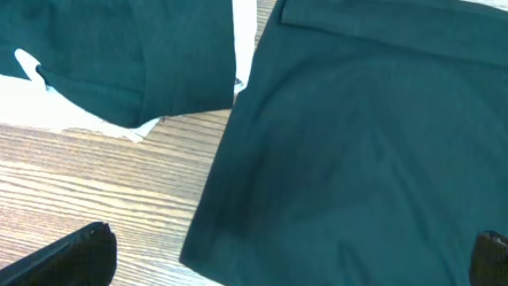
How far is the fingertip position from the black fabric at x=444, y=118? approx 31.4 cm
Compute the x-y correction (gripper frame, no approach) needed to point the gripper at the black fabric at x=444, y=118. right: 14.8 cm, down: 9.7 cm
